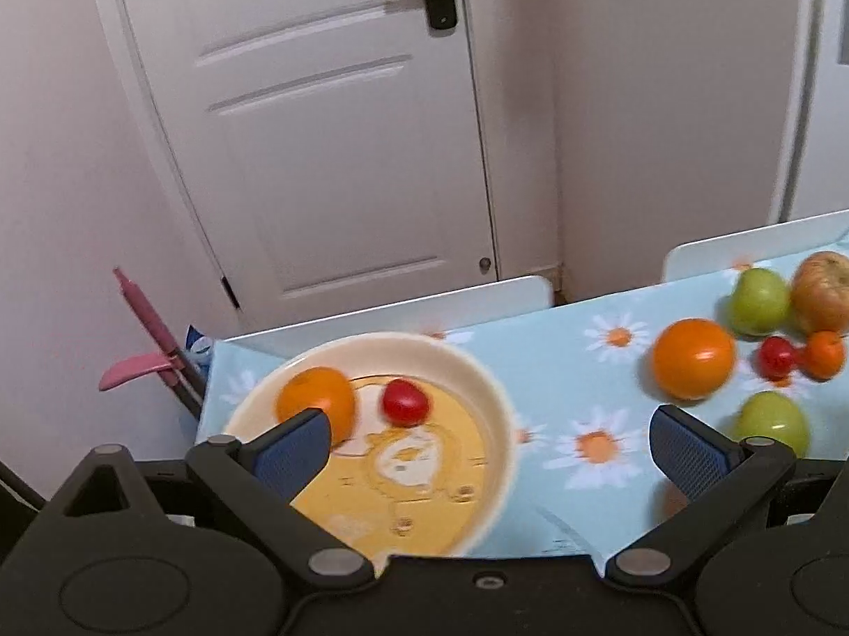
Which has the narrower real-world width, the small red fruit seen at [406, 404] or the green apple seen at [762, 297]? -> The small red fruit
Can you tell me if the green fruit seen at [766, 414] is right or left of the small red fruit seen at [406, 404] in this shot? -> Right
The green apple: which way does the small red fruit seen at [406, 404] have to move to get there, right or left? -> Right
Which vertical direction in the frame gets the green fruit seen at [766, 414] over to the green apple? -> Up
